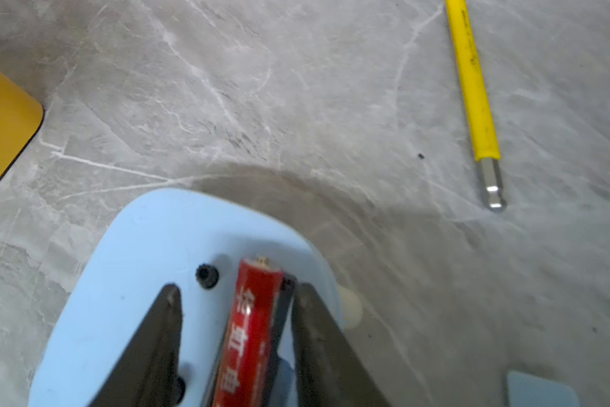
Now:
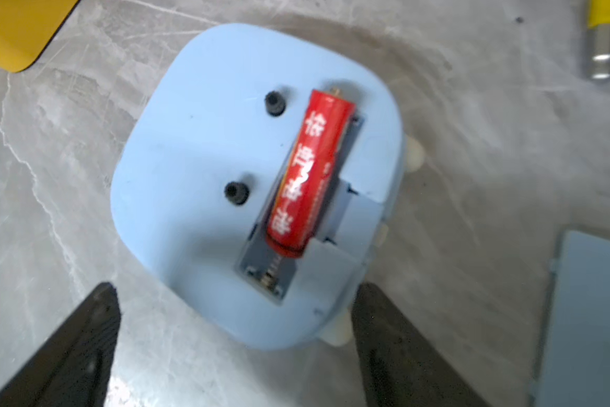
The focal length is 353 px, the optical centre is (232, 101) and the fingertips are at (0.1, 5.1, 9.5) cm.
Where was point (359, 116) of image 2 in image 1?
[290, 280]
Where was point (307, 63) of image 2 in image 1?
[236, 226]
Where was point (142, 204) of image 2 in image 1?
out of view
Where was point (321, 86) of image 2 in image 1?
[249, 255]
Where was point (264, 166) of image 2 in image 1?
[200, 351]
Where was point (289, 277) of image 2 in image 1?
out of view
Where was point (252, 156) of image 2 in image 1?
[186, 340]
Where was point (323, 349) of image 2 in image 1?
out of view
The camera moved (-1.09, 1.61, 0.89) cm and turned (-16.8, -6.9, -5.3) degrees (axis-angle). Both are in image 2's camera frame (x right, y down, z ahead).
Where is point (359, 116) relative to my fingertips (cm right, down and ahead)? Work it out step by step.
Match in image 1: (290, 280)
Lens distortion: small, but non-square pixels can throw off triangulation
Depth by eye ≈ 11.0 cm
Right of the camera = (x − centre x) × depth ÷ focal length = (359 − 232) × 11.0 ÷ 353 = 4.0 cm
Down from the camera = (y − centre y) × depth ÷ focal length = (116 − 101) × 11.0 ÷ 353 = 0.5 cm
Offset = (right, down, depth) − fingertips = (4.0, 0.5, 11.0) − (0.1, 5.1, 9.5) = (3.9, -4.6, 1.5) cm
Is that point where the fingertips would close? no
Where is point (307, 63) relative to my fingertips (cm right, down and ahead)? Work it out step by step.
Match in image 1: (236, 226)
Lens distortion: small, but non-square pixels can throw off triangulation
Depth by eye ≈ 12.0 cm
Right of the camera = (x − centre x) × depth ÷ focal length = (307 − 232) × 12.0 ÷ 353 = 2.5 cm
Down from the camera = (y − centre y) × depth ÷ focal length = (63 − 101) × 12.0 ÷ 353 = -1.3 cm
Offset = (right, down, depth) − fingertips = (2.5, -1.3, 12.0) − (0.1, 5.1, 9.5) = (2.4, -6.4, 2.5) cm
Is that point where the fingertips would close? no
